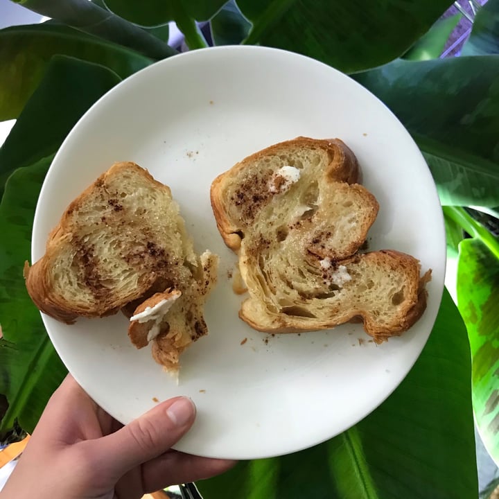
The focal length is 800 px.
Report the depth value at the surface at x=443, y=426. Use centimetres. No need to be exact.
45
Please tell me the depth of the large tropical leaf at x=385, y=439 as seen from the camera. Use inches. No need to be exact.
18
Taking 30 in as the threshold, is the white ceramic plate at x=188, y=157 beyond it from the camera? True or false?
False
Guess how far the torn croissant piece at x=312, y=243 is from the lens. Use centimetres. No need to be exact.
44
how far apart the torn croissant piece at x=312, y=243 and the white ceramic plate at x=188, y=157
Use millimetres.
88
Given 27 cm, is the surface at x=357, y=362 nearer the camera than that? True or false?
False
